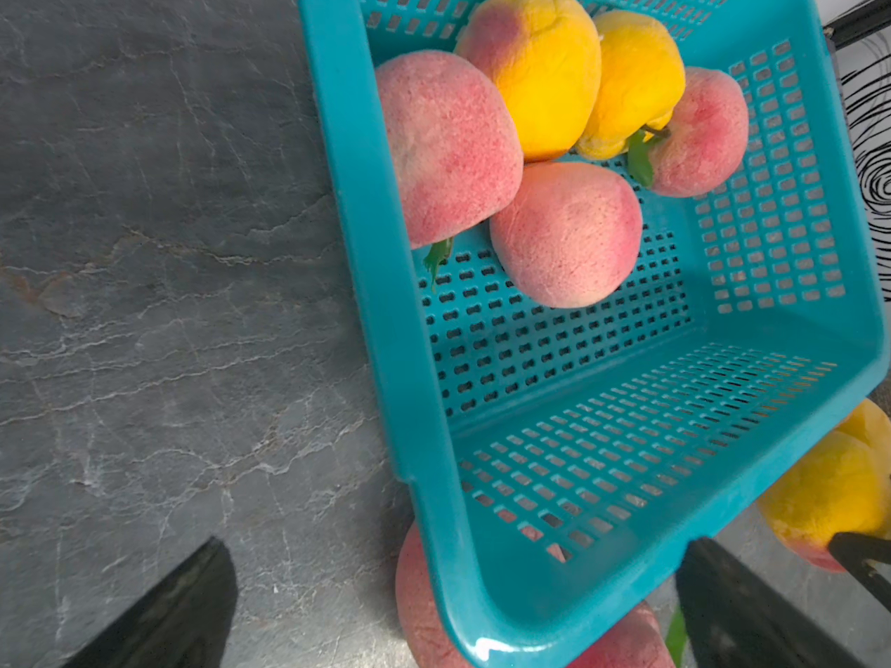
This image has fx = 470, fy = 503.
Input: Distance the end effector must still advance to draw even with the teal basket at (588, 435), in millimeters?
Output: 115 millimeters
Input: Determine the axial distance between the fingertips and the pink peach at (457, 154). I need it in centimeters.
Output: 11.0 centimeters
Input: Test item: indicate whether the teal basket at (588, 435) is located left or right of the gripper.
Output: right
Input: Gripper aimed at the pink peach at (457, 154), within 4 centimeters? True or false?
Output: false
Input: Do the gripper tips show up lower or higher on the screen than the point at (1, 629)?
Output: higher
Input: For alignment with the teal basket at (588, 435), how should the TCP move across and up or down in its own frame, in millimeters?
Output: 66 millimeters to the right / 76 millimeters down
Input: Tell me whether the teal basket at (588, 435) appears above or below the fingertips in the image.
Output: above
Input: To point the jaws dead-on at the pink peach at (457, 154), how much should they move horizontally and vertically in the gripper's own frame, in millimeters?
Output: 1 millimeter to the right / 53 millimeters up
